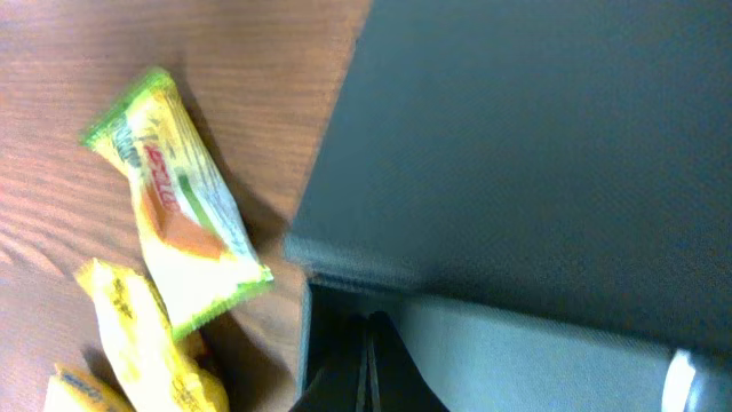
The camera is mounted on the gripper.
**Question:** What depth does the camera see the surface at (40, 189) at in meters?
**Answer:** 0.246 m

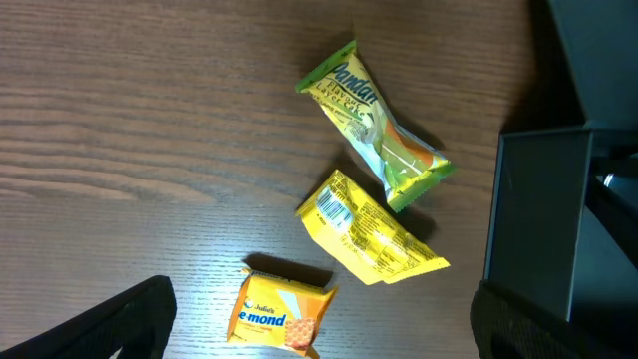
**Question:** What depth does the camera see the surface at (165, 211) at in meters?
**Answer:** 0.248 m

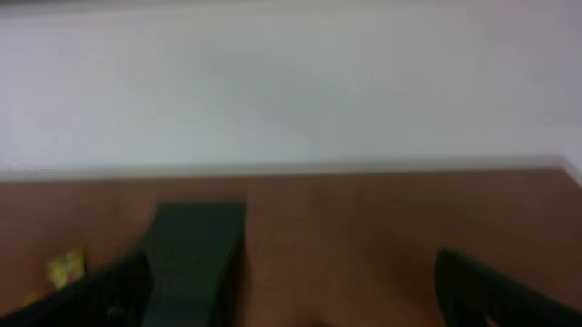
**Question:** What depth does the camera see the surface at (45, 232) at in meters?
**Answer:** 0.589 m

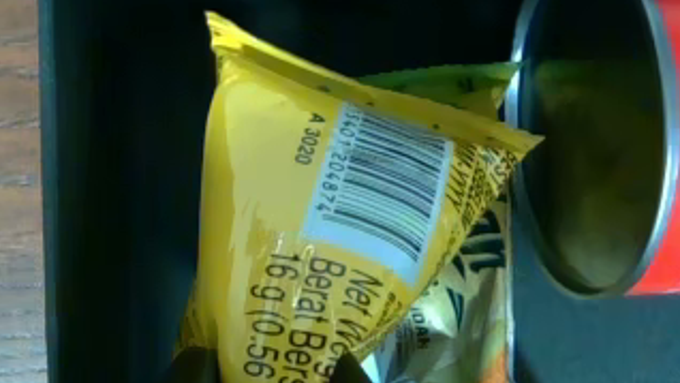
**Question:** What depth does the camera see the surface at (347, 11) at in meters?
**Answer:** 0.169 m

